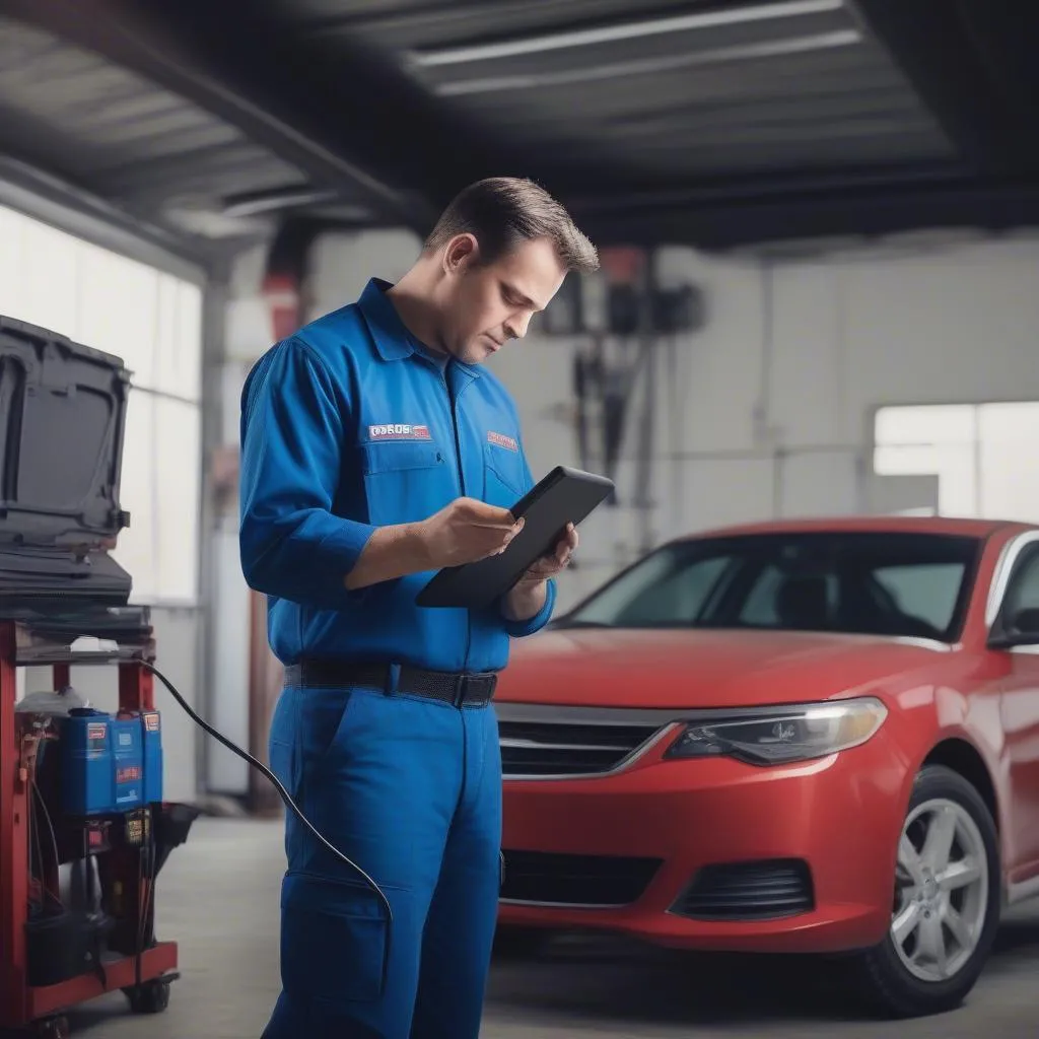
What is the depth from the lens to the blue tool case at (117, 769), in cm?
427.7
